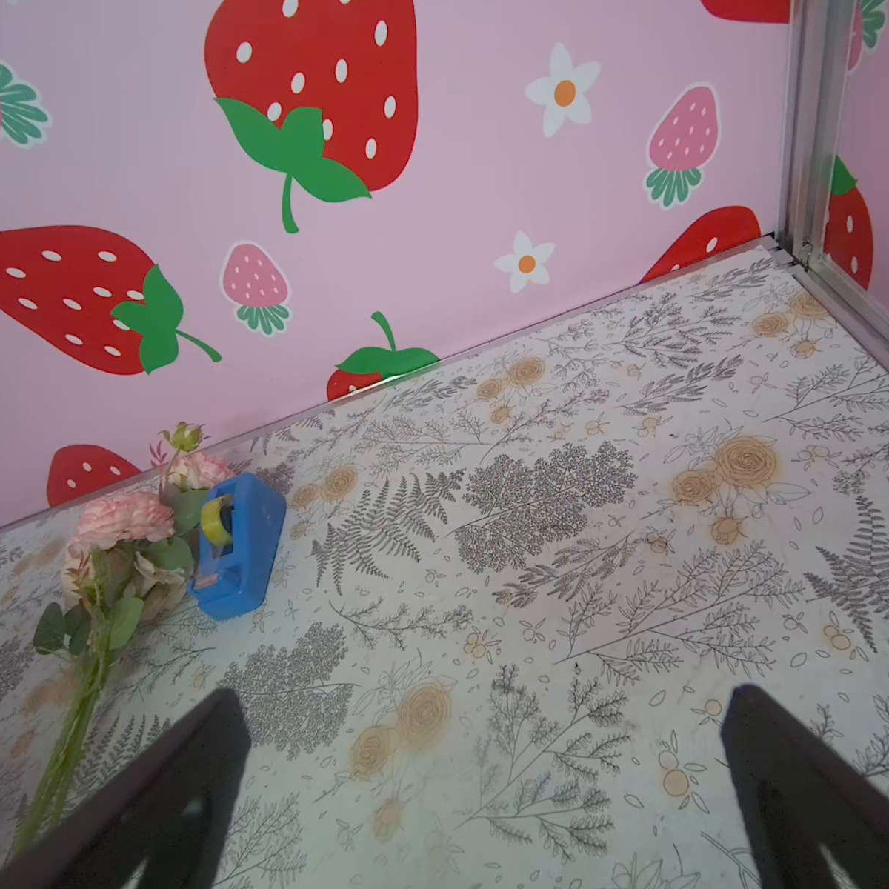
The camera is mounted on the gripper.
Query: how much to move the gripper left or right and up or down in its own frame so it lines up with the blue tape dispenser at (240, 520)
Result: Shift 22.9 centimeters to the left and 17.9 centimeters down.
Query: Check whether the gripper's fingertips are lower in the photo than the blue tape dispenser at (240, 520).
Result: Yes.
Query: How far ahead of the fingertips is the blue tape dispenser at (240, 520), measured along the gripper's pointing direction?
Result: Around 31.1 centimeters to go.
